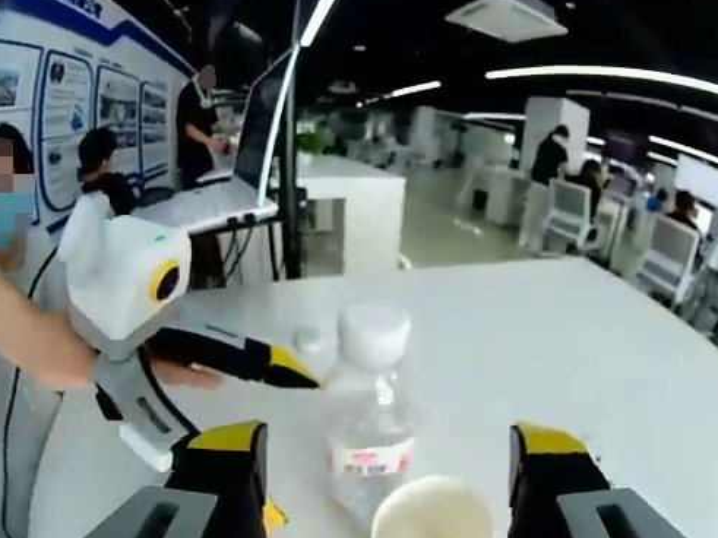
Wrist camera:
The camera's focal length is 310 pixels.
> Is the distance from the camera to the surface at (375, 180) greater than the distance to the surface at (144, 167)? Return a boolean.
false
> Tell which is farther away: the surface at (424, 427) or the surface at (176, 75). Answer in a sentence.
That's the surface at (176, 75).
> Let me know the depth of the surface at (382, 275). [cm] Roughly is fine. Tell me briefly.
Maybe 59 centimetres.
